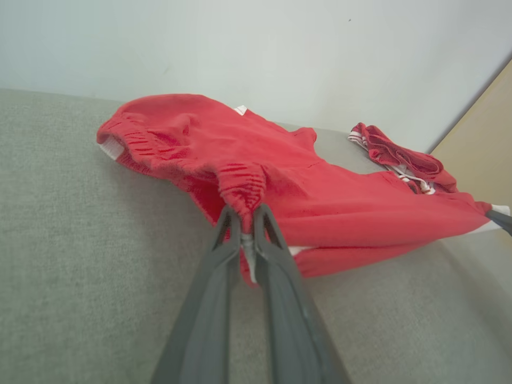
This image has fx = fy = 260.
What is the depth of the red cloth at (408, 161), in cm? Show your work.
Physical size ≈ 18.1 cm
Edge pixels: (361, 137), (456, 186)
Size in the image = √((456 − 361)² + (186 − 137)²) = 107 px
Distance = focal length × physical size / size in the image = 260 × 18.1 / 107 = 44.0 cm
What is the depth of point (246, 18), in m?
0.48
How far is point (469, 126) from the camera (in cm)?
98.3
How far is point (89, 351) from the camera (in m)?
0.12
